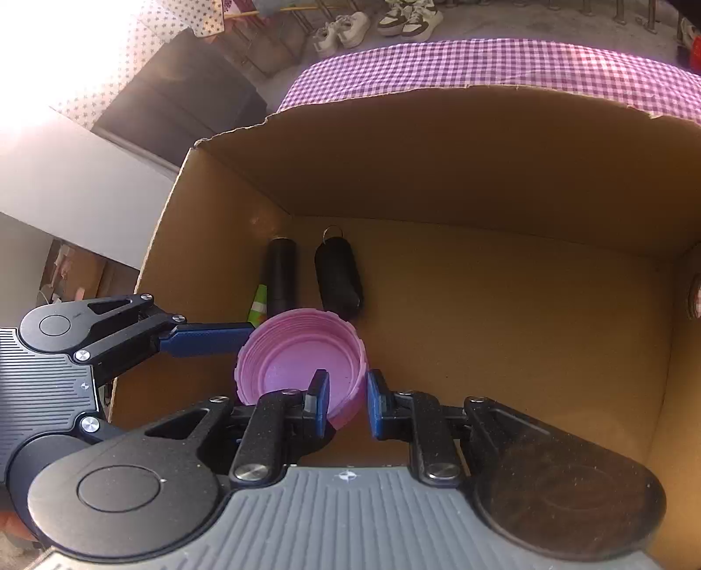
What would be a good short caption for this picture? Grippers around a pink lid-like object
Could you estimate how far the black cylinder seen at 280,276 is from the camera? Approx. 9.5 inches.
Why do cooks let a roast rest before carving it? Resting helps the meat hold on to its juices when it is cut.
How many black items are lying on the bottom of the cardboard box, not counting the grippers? There are two black items lying in the box.
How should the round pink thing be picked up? Hold it gently by its ridged outer sides so it doesn't bend or slip.
